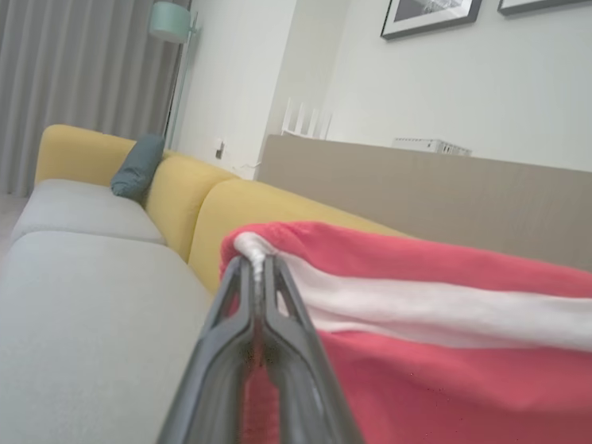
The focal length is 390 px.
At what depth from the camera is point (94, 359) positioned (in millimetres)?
614

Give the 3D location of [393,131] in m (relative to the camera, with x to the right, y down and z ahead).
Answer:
(0.370, -0.347, 1.543)

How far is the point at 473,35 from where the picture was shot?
132.2 centimetres

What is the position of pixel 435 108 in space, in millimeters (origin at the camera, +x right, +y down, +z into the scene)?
(476, -393, 1404)

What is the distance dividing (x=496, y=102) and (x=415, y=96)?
327 mm

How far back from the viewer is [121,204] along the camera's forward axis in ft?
6.307

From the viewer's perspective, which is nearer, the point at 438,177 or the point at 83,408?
the point at 83,408

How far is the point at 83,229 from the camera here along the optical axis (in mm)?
1334

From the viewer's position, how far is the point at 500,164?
0.884 metres

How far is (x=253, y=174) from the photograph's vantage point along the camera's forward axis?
186.9 cm

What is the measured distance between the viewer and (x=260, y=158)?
183.6 centimetres

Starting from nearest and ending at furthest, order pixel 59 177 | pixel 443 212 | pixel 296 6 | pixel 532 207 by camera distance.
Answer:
pixel 532 207 < pixel 443 212 < pixel 296 6 < pixel 59 177

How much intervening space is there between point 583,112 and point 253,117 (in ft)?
4.395

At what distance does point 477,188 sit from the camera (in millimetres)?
919

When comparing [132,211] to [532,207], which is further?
[132,211]

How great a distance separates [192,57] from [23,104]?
4.613 feet

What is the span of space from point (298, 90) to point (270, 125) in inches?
8.48

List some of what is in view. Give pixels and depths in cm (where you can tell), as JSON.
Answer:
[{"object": "teal cushion", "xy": [137, 164], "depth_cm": 219.0}, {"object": "garment", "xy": [501, 376]}]
